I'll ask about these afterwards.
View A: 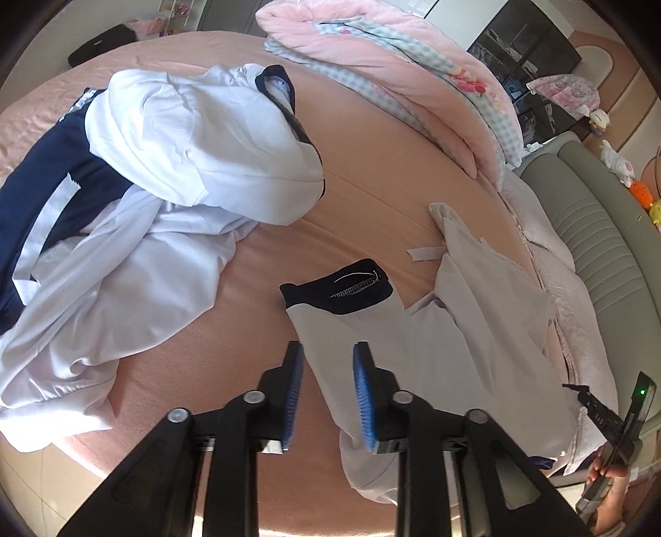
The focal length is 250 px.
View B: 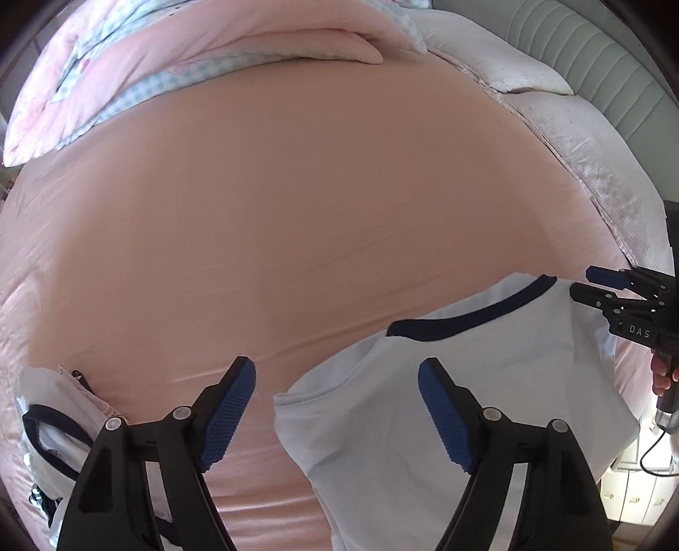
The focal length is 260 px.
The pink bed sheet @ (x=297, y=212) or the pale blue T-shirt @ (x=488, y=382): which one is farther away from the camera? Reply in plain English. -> It's the pink bed sheet.
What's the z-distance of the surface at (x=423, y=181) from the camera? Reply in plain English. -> The depth is 262 millimetres.
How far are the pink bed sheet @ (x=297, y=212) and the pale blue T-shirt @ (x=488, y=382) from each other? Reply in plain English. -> That's roughly 220 millimetres.
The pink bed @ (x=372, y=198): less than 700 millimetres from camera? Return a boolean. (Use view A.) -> True
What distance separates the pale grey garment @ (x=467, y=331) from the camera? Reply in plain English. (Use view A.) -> I'd say 197 millimetres.
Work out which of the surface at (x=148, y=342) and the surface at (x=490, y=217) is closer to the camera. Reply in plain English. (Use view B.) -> The surface at (x=148, y=342) is closest.
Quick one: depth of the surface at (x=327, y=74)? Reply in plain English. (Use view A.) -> Maybe 618 millimetres.
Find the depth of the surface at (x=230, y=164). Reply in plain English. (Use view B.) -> The camera is 263 millimetres from the surface at (x=230, y=164).
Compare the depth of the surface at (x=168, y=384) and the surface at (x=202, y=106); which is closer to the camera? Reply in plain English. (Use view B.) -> That's the surface at (x=168, y=384).
